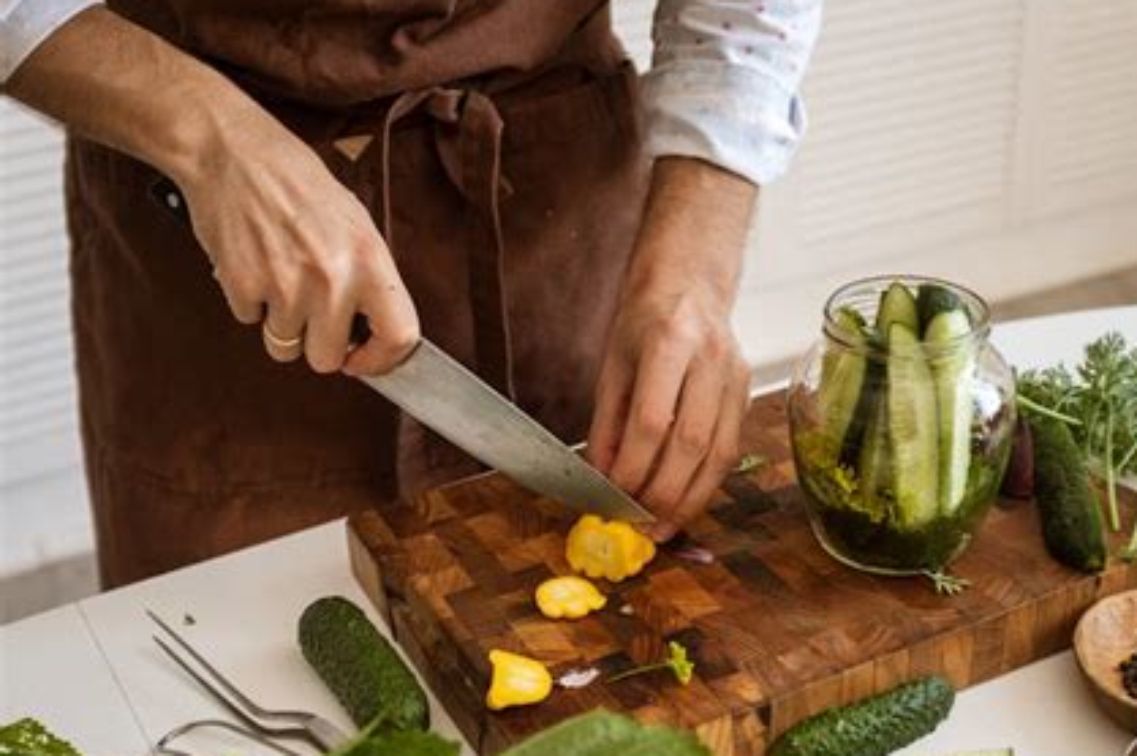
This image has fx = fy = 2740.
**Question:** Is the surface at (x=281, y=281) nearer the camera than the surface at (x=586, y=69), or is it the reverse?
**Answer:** The surface at (x=281, y=281).

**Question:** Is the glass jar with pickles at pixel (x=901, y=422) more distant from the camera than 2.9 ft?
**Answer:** Yes.

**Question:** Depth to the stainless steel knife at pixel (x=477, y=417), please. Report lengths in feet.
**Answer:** 4.6 ft.

